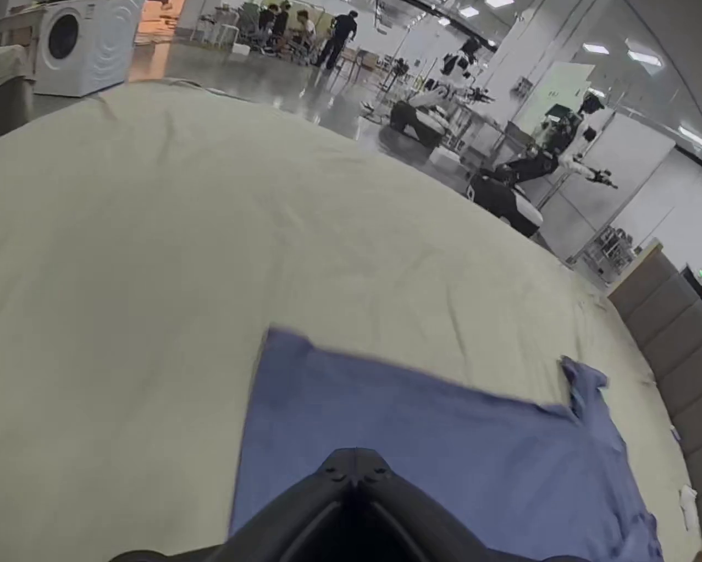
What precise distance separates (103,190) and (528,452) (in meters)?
0.611

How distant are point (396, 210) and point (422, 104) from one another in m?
3.680

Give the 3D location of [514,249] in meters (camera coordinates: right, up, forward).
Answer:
(0.465, 0.100, 0.813)

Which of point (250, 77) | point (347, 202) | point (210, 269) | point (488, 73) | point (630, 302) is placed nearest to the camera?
point (210, 269)

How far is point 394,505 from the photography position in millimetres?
67

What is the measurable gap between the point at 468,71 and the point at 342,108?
1.648 meters

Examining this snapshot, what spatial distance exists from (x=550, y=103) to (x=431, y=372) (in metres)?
4.312

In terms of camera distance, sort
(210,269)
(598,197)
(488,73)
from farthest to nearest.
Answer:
(488,73) → (598,197) → (210,269)

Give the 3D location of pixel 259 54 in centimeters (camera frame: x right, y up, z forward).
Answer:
(-176.3, 443.5, 492.5)

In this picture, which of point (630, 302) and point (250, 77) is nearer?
point (630, 302)

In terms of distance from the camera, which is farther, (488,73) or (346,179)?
(488,73)

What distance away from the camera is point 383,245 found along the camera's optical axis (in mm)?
466

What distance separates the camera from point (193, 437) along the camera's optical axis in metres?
0.176

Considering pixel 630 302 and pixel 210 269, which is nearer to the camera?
pixel 210 269

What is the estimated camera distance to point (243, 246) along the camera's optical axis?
338 mm

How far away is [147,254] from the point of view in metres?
0.271

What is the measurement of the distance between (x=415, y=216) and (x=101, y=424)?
0.592 meters

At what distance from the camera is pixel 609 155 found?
7.566 ft

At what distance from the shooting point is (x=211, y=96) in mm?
710

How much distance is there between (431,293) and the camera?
1.404ft

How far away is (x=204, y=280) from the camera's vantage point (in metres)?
0.280

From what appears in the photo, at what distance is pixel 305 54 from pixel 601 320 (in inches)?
270.33

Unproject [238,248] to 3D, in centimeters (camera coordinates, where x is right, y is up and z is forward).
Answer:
(-12.4, 3.8, 33.1)
